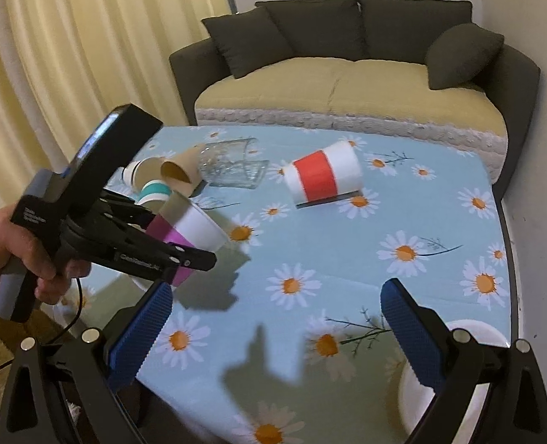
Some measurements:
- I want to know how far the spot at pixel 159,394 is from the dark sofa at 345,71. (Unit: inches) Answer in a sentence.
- In the real scene, the spot at pixel 159,394 and the dark sofa at 345,71 are separated by 42.6 inches, point to point.
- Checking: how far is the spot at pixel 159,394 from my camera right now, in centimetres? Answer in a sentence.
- The spot at pixel 159,394 has a depth from the camera of 19.9 centimetres.
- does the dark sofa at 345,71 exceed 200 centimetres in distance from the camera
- No.
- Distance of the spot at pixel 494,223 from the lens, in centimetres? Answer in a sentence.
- The distance between the lens and the spot at pixel 494,223 is 25.4 centimetres.
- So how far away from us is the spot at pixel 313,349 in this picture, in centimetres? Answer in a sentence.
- From the viewpoint of this photo, the spot at pixel 313,349 is 21.5 centimetres away.
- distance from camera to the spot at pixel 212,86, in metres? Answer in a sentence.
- Looking through the camera, the spot at pixel 212,86 is about 0.961 metres away.
